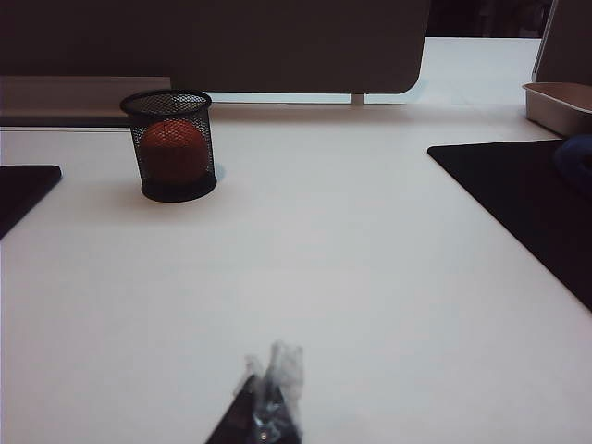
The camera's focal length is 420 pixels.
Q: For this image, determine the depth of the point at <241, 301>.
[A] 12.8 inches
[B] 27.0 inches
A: A
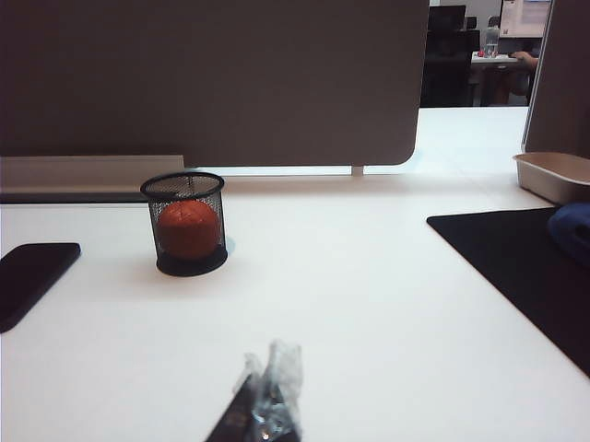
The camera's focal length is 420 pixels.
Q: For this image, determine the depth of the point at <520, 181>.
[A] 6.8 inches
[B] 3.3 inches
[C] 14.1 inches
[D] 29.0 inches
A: D
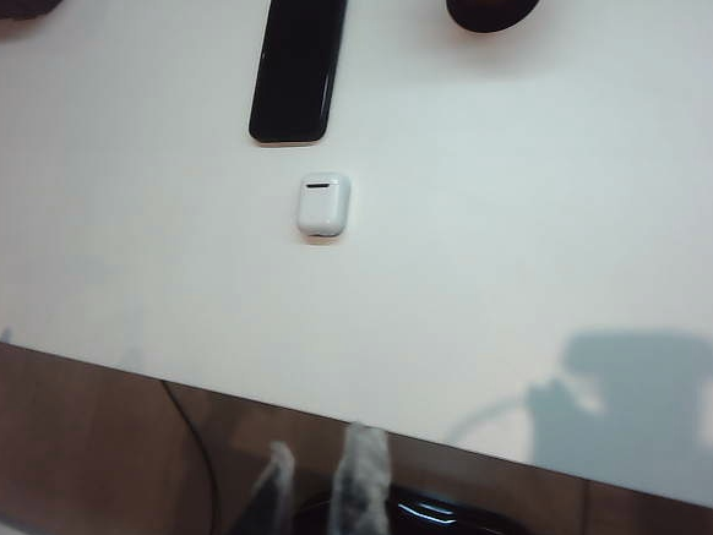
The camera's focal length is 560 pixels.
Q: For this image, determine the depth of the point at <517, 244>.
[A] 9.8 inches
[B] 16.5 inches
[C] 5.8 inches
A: B
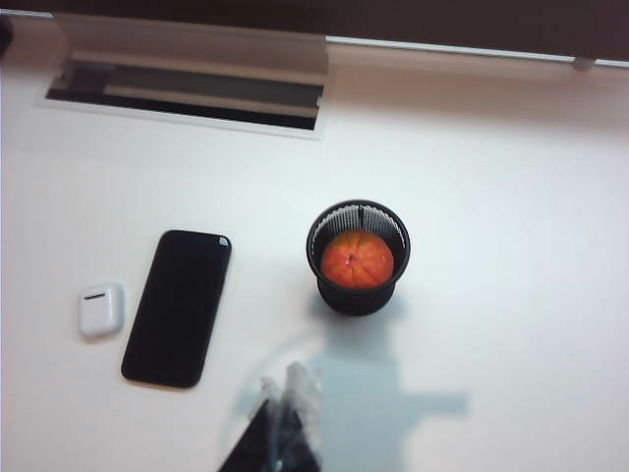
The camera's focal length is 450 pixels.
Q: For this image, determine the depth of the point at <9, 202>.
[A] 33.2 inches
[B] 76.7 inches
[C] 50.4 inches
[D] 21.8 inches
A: D
